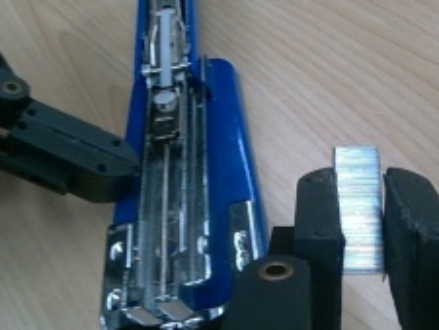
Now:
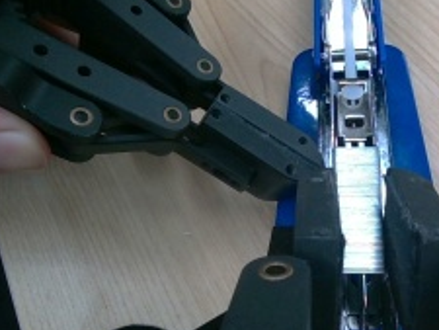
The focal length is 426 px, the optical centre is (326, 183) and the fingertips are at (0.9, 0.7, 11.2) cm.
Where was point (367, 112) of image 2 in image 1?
[178, 113]
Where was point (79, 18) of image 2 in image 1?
out of view
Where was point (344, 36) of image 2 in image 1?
[161, 52]
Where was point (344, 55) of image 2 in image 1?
[161, 68]
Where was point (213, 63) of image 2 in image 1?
[21, 84]
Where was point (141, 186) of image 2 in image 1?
out of view
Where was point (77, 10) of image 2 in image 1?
out of view
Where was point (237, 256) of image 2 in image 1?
[83, 261]
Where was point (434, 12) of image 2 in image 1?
[267, 28]
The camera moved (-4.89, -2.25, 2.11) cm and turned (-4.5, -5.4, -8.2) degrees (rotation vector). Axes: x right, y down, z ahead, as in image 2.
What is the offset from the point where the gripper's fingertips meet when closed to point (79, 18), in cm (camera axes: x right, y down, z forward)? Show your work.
In image 1: out of view, so can't triangulate
Estimated depth ≈ 12.0 cm
Right of the camera ≈ -7.1 cm
Down from the camera ≈ -4.7 cm
From the fingertips = (right, down, depth) - fingertips = (-7.1, -4.7, 12.0) - (0.9, 0.7, 11.2) = (-8.0, -5.4, 0.8) cm
Between the fingers? no
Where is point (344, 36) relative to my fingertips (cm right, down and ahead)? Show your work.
In image 1: (161, 52)
Lens distortion: small
Without the rotation = (161, 52) rotated by (4.5, 5.4, 8.2) degrees = (224, -1)
Shift in x = 224 - 344 = -120 px
Pixels from centre = 224 - 326 = -102 px
Depth = (focal length · move right - pixels from centre · move ahead) / shift = (426 · (-4.89) - (-102) · 2.11) / (-120) = (-2083.14 - (-215.22)) / (-120) = -1867.92 / (-120) = 15.6 cm
Right of the camera = (x - centre x) · depth / focal length = (344 - 326) · 15.6 / 426 = 0.7 cm
Down from the camera = (y - centre y) · depth / focal length = (36 - 183) · 15.6 / 426 = -5.4 cm
From the fingertips = (right, down, depth) - fingertips = (0.7, -5.4, 15.6) - (0.9, 0.7, 11.2) = (-0.2, -6.1, 4.4) cm
Between the fingers? no
